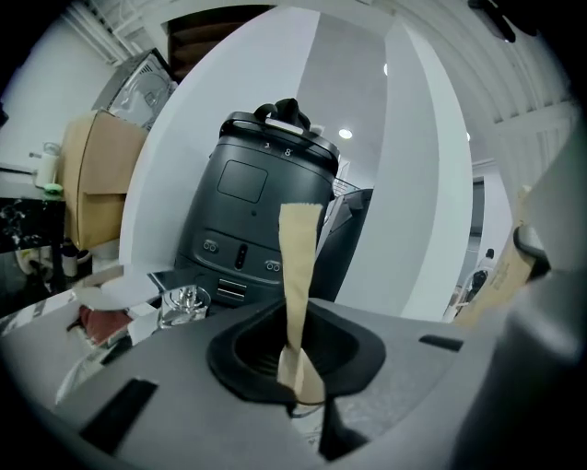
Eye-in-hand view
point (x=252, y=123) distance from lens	38 centimetres
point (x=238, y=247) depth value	46 centimetres
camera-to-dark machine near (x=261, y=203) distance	45 centimetres
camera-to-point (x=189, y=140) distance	44 centimetres
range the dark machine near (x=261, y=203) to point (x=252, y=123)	28 centimetres
